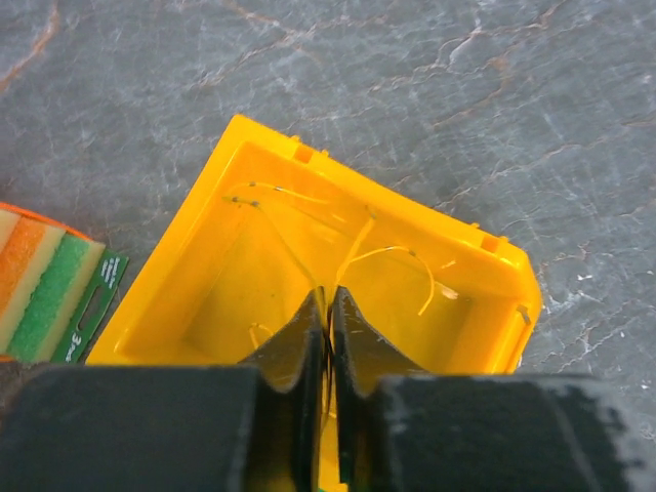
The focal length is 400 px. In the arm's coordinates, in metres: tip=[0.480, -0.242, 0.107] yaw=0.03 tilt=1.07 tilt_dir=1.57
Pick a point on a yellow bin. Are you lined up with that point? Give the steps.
Yellow bin: pixel (277, 220)
Where the gripper would land if lowered vertically: (321, 309)
Offset right in the image ≈ -0.027 m
Offset up in the image ≈ 0.053 m
Image right, in the arm's axes = (cos(yaw), sin(yaw)) = (cos(0.03), sin(0.03)) = (1.000, 0.030)
Image up, in the arm's axes = (-sin(yaw), cos(yaw)) = (-0.030, 1.000)
Move = offset right · image right + offset up · image up = -0.027 · (1.000, 0.030) + 0.053 · (-0.030, 1.000) = (-0.029, 0.052) m
Target = tip + move = (0.480, -0.242) + (-0.029, 0.052) = (0.451, -0.190) m
Length of the move = √((-0.029)² + 0.052²) = 0.060 m
Lined up (within 0.02 m)? 0.060 ≥ 0.02, so no
